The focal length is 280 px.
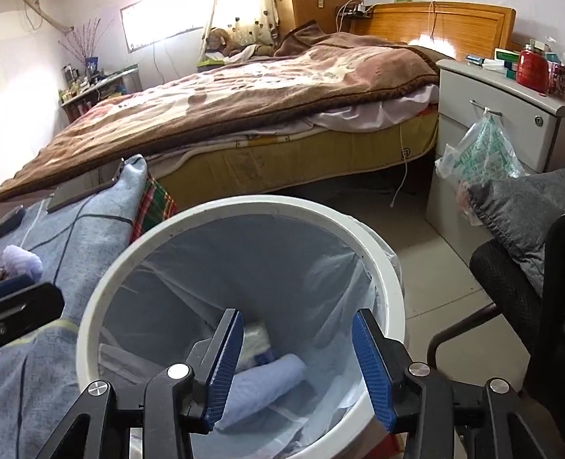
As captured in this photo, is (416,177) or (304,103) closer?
(304,103)

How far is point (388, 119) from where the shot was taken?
71.8 cm

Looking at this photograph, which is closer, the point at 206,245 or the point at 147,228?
the point at 206,245

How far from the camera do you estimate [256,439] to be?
0.205 meters

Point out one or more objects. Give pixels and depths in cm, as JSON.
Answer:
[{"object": "foam sleeve", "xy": [263, 383], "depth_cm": 24.3}, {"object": "bin", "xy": [104, 282], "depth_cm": 20.9}]

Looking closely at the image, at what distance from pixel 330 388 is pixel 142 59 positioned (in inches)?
120.87

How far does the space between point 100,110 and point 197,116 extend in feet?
4.057

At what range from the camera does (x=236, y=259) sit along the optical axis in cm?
27.9

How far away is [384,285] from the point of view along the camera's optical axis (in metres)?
0.168

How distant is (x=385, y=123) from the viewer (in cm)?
72.0

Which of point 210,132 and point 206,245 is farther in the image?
point 210,132

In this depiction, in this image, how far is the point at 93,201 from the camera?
32.6cm

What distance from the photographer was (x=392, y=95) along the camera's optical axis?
0.715 m

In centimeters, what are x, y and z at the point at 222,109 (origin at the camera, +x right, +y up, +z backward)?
(-17.7, 35.1, -76.2)

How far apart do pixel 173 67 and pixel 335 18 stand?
5.293ft

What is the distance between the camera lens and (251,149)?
728 millimetres

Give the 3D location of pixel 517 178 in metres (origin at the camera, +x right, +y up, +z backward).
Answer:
(0.357, 0.086, -0.318)

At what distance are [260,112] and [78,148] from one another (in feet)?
2.497
